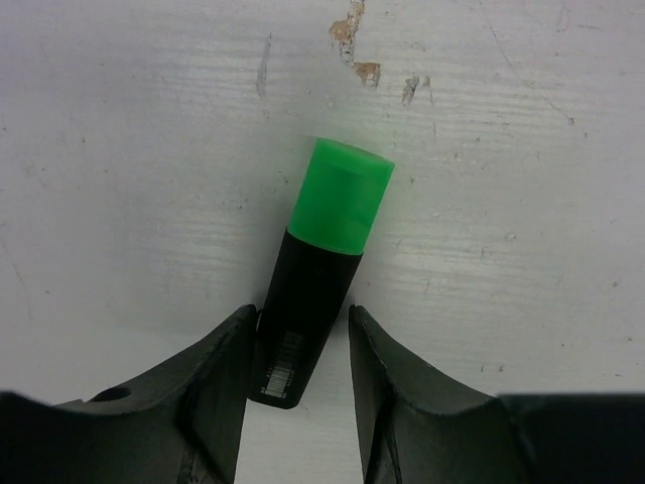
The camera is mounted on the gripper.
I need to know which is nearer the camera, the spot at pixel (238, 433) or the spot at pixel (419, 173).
The spot at pixel (238, 433)

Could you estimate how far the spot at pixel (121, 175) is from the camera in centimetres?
Roughly 13.6 centimetres

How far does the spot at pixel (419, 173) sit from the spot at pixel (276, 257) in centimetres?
Roughly 6.0 centimetres

